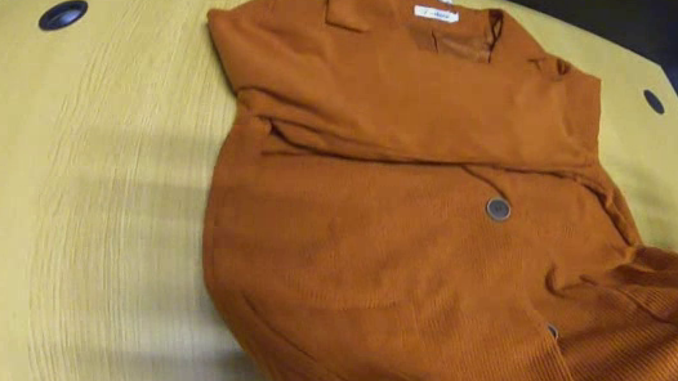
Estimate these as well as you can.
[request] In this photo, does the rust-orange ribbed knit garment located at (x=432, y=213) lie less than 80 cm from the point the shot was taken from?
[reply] Yes.
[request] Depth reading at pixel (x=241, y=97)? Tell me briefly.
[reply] About 34.5 cm from the camera.
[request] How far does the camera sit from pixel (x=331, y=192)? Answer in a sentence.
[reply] Its depth is about 32.2 cm.
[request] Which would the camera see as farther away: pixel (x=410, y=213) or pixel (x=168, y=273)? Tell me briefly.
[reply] Farther: pixel (x=410, y=213)
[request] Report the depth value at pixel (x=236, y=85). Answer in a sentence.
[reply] Pixel (x=236, y=85) sits about 34.5 cm away.
